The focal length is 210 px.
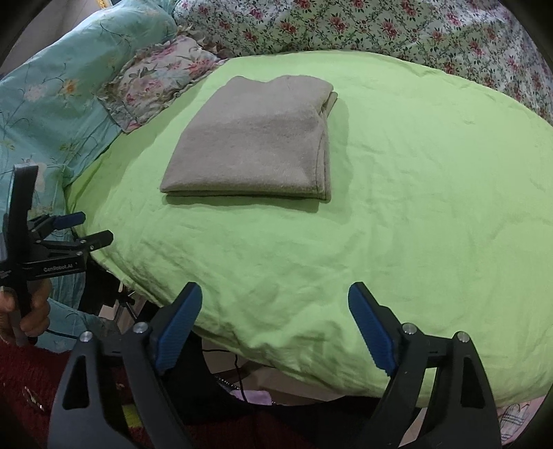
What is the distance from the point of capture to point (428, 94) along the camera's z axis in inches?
11.62

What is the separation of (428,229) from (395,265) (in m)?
0.060

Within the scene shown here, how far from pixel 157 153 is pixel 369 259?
433 millimetres

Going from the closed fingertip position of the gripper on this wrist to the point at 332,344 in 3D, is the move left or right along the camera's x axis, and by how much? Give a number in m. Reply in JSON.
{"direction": "right", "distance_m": 0.047}

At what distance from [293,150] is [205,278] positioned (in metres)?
0.170

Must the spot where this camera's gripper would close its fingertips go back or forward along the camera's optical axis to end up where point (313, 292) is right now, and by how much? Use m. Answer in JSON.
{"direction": "forward", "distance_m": 0.055}

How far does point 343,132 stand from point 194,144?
0.219 m

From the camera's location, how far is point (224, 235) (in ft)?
0.768

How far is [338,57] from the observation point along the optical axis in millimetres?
406

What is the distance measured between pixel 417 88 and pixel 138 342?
560 mm

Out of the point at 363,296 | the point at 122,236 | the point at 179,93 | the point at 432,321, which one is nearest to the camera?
the point at 363,296

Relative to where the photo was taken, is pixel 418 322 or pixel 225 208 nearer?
pixel 418 322

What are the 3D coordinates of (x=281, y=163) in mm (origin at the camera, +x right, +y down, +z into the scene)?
(7, -71, 225)

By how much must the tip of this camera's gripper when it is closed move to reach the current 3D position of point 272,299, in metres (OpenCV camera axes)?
(-0.003, 0.029, 0.062)

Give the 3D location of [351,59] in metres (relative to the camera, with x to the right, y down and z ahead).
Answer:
(0.198, -0.439, 0.393)

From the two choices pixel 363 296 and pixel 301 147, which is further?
pixel 301 147

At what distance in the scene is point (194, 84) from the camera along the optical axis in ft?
1.784

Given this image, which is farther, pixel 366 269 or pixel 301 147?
pixel 301 147

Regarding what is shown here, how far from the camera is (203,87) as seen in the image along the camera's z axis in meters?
0.512

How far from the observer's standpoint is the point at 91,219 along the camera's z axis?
336 millimetres

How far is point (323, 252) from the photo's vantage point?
0.202 meters

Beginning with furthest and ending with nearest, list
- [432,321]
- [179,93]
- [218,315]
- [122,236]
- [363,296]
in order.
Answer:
[179,93], [122,236], [218,315], [432,321], [363,296]

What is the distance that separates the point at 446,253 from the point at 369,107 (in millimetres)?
280

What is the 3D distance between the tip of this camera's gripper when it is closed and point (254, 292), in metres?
0.075

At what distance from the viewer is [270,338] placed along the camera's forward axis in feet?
0.571

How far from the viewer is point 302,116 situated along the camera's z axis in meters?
0.238

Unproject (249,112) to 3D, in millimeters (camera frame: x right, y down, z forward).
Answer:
(-37, -169, 273)
